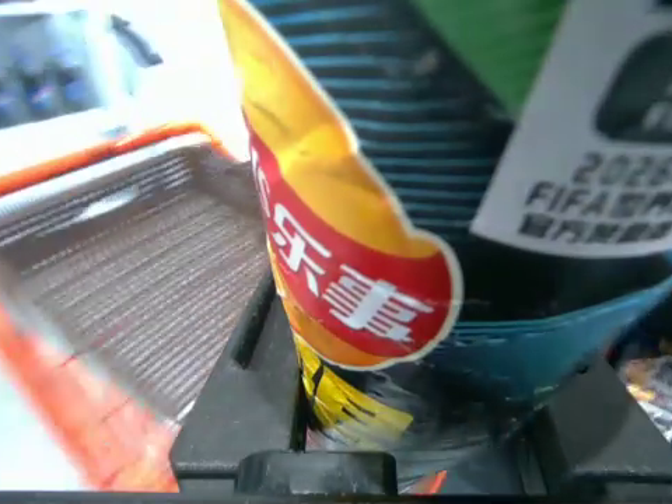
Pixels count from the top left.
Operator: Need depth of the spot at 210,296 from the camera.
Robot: 594 mm
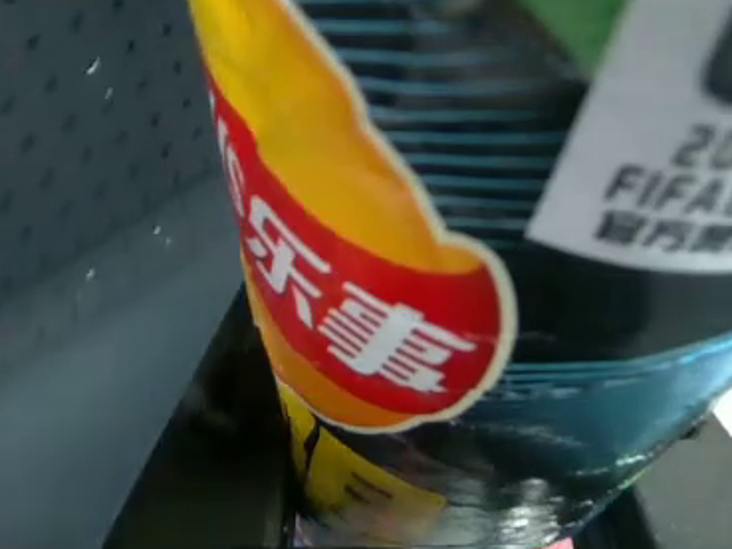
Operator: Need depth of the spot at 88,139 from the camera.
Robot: 378 mm
